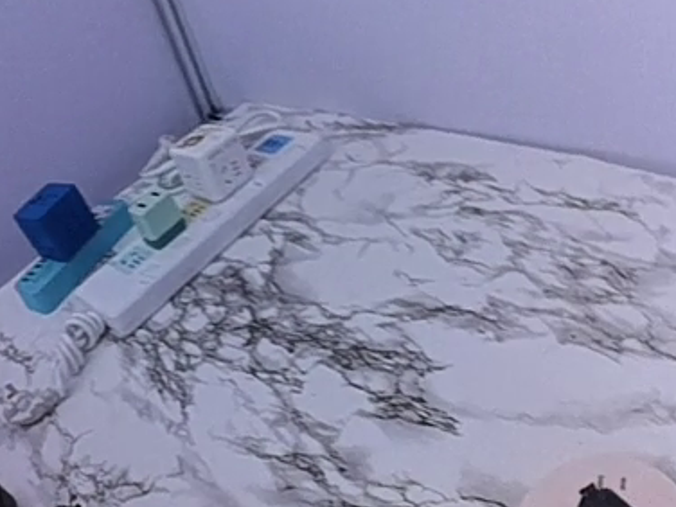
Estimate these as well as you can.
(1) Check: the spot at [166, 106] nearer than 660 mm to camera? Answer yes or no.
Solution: no
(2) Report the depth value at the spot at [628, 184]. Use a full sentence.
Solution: The picture puts the spot at [628, 184] at a depth of 523 mm.
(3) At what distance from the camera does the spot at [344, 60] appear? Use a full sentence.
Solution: From the lens, the spot at [344, 60] is about 709 mm away.
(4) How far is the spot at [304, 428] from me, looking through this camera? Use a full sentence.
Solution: The camera's distance to the spot at [304, 428] comes out to 417 mm.
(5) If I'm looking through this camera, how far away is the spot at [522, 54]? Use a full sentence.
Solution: From the viewpoint of this photo, the spot at [522, 54] is 557 mm away.
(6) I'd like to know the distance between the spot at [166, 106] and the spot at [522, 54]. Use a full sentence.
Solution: The spot at [522, 54] lies at a distance from the spot at [166, 106] of about 547 mm.
